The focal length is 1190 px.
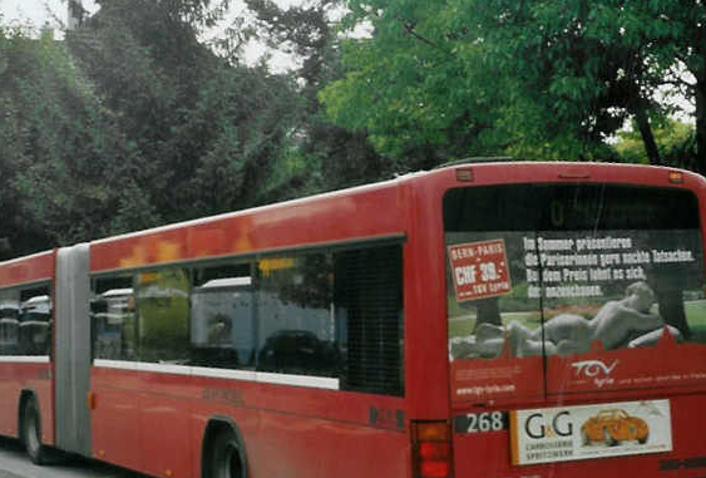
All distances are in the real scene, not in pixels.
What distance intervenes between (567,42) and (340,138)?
2174 centimetres

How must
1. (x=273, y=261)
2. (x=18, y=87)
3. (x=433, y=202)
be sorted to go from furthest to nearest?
(x=18, y=87) > (x=273, y=261) > (x=433, y=202)

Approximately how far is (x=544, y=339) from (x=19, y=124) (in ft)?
91.4

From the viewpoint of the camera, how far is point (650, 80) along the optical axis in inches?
638

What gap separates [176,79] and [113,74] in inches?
56.9

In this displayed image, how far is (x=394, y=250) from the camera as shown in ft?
24.8

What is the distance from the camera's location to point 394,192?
24.8 feet

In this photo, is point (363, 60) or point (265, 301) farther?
point (363, 60)

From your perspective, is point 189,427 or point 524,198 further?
point 189,427

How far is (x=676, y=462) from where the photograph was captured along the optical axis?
794 cm

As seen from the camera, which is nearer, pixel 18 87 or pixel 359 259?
pixel 359 259

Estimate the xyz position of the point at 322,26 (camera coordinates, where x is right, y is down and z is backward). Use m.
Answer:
(-1.07, -7.53, -42.58)

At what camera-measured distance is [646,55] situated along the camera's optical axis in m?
14.6

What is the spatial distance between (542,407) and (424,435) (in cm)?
84

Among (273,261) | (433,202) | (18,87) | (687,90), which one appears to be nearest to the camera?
(433,202)

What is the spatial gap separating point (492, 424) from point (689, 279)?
6.23 feet

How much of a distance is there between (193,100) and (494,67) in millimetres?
10866

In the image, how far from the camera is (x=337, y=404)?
8.13 meters

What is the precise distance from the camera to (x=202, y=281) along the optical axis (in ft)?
34.2

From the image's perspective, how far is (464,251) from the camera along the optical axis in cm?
740

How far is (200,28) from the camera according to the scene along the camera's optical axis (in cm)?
2626

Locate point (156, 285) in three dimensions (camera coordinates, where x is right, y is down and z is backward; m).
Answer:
(-1.92, 0.45, -11.59)

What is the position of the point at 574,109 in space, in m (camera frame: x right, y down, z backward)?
(2.77, -1.61, -15.01)
